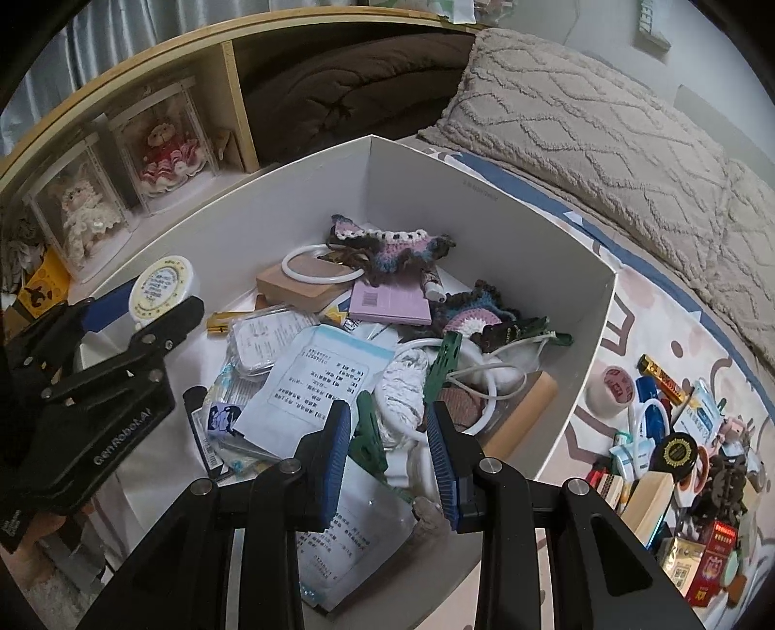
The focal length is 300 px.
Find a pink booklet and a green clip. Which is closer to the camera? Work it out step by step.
Pink booklet: at (396, 303), depth: about 24.6 cm
Green clip: at (445, 362), depth: about 20.9 cm
Depths: 20.9 < 24.6
Closer: green clip
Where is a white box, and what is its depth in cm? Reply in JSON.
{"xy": [380, 182], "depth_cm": 28.6}
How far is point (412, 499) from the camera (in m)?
0.155
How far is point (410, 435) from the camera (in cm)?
17.5
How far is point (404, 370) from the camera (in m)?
0.208
